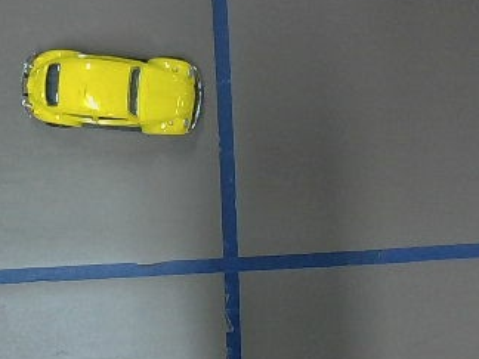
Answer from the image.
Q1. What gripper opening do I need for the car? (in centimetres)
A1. 4.3 centimeters

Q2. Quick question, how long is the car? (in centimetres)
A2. 11.4 centimeters

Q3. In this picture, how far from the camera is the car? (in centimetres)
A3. 42.1 centimeters

